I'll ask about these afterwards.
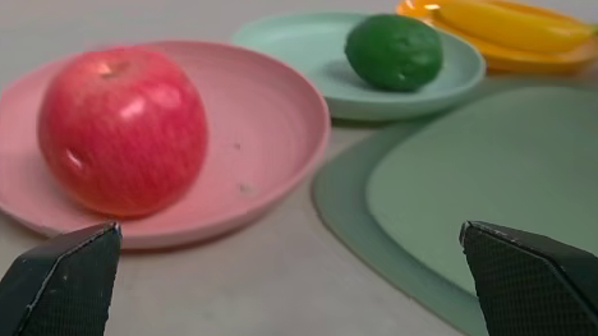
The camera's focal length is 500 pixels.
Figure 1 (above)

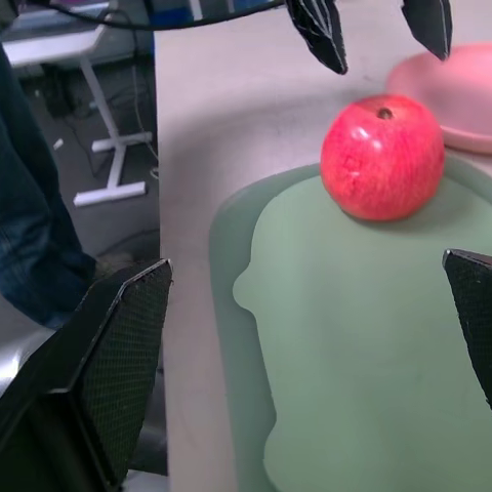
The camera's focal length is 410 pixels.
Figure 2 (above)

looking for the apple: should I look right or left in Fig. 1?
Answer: Left
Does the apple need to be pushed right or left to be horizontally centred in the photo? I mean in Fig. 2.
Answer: Left
